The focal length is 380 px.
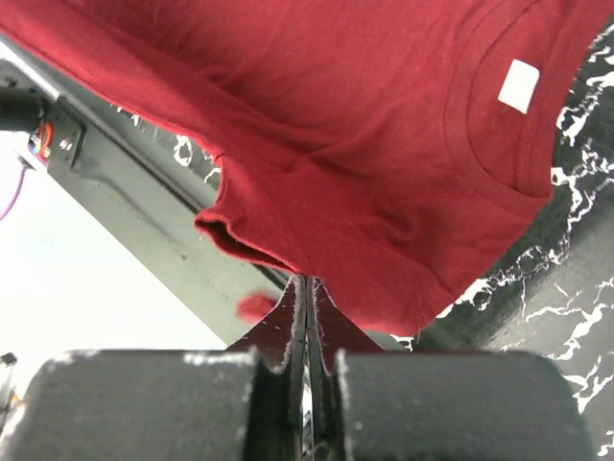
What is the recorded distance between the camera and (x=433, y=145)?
0.335 metres

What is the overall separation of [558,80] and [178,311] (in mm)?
487

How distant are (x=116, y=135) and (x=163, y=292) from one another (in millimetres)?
221

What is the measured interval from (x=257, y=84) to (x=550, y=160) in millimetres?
287

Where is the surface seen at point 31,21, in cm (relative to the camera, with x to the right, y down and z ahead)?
(-19.7, -15.0, 26.2)

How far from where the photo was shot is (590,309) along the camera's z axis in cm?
31.2

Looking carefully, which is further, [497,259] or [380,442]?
[497,259]

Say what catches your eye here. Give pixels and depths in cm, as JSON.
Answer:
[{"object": "frame rail", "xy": [115, 183], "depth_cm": 51.6}]

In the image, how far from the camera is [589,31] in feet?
0.907

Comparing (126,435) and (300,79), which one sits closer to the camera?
(126,435)

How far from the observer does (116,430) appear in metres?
0.030

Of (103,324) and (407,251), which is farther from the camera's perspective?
(103,324)

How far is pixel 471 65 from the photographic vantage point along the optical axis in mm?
310

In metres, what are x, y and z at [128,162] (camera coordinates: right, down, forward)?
(-0.245, -0.096, 0.500)

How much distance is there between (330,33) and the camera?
0.356 m

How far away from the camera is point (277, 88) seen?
15.44 inches

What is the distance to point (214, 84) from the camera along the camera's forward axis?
16.05 inches

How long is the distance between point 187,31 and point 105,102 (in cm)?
16.5
